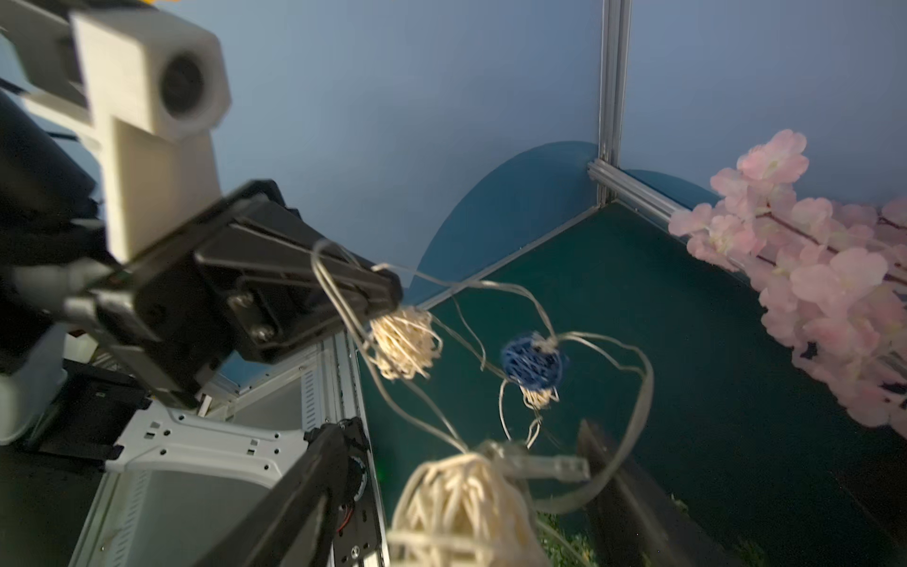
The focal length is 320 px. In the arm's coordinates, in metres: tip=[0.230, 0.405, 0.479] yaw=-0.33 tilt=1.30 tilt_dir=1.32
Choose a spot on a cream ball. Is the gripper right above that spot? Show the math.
Cream ball: pixel (461, 510)
Going straight down, the gripper lands: below the image
Offset right in the image ~ 0.001 m
Offset up in the image ~ -0.015 m (measured in the arm's xy plane; from this camera angle, the point appears above the landing spot)
Image right, in the arm's axes = (cos(yaw), sin(yaw)) = (cos(-0.33), sin(-0.33)) = (0.946, -0.324)
Image up, in the arm's axes = (-sin(yaw), cos(yaw)) = (0.324, 0.946)
Move = offset right * image right + offset up * image up = 0.001 * (0.946, -0.324) + (-0.015) * (0.324, 0.946) = (-0.004, -0.015) m
New position = tip + move = (0.230, 0.405) + (-0.004, -0.015) = (0.226, 0.390) m
Distance to move = sqrt((-0.004)**2 + (-0.015)**2) = 0.016 m
Lined up (within 0.02 m)? 0.016 < 0.02, so yes
